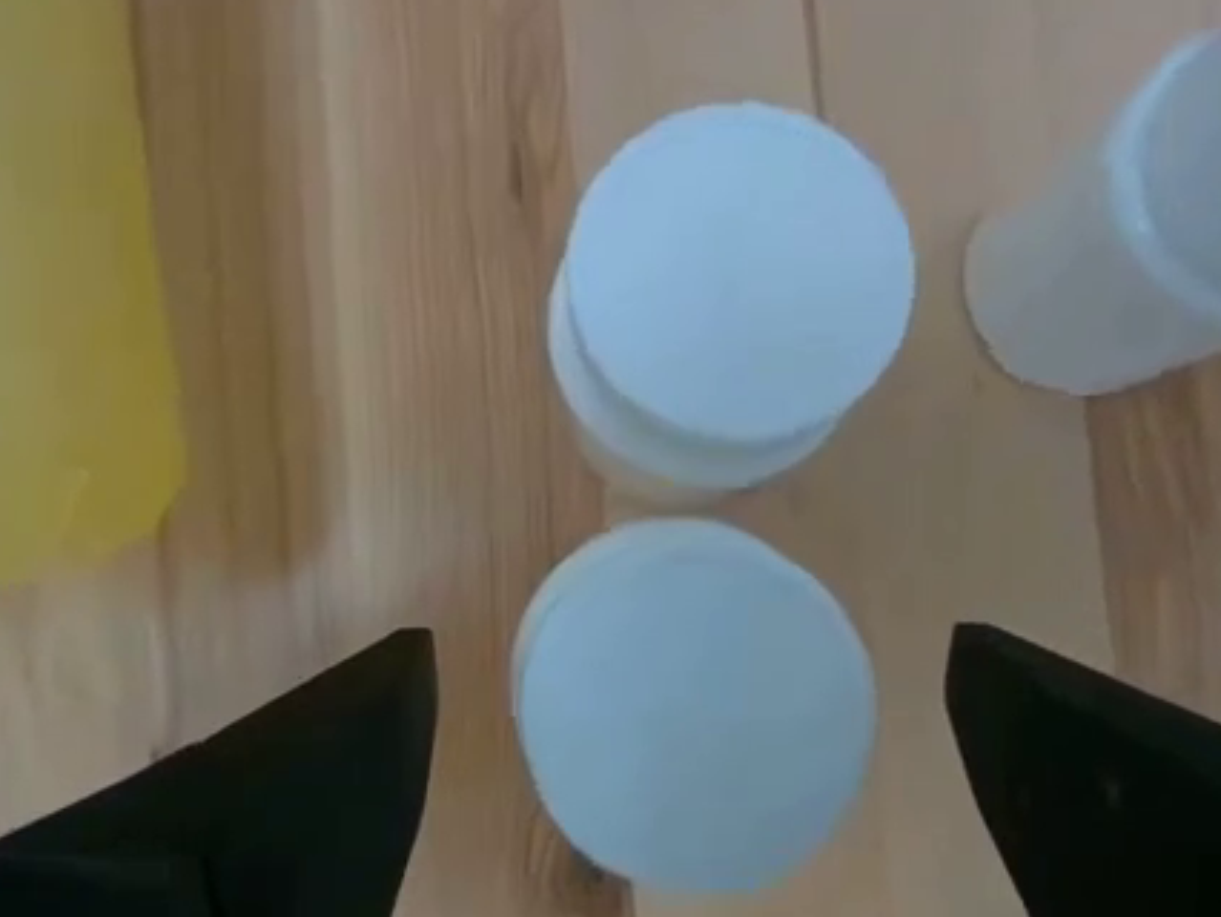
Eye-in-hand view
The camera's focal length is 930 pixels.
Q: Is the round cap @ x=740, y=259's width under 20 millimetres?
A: Nope.
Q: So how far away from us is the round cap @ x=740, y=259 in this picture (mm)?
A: Roughly 93 millimetres.
